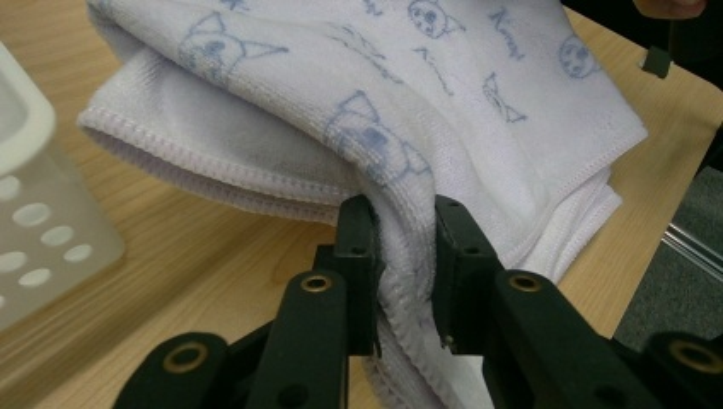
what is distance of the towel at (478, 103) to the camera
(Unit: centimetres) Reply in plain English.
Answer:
Measured from the camera, the towel at (478, 103) is 16.7 centimetres away.
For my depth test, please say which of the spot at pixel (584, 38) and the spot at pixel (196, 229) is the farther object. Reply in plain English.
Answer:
Comparing the spot at pixel (196, 229) and the spot at pixel (584, 38), the more distant object is the spot at pixel (584, 38).
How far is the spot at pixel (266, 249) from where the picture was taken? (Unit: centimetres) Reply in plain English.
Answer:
The distance between the lens and the spot at pixel (266, 249) is 18.0 centimetres.
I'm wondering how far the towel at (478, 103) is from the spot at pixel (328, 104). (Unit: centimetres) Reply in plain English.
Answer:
The actual distance between the spot at pixel (328, 104) and the towel at (478, 103) is close to 10.3 centimetres.
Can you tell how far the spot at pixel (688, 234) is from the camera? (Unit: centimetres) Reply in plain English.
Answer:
The spot at pixel (688, 234) is at a depth of 111.5 centimetres.
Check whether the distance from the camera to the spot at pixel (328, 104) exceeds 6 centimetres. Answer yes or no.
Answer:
yes
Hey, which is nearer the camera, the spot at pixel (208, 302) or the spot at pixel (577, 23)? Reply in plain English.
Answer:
Looking at the spot at pixel (208, 302) and the spot at pixel (577, 23), what sits nearer the lens is the spot at pixel (208, 302).
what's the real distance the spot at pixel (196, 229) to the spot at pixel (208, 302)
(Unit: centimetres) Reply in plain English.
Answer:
The real-world distance between the spot at pixel (196, 229) and the spot at pixel (208, 302) is approximately 3.9 centimetres.
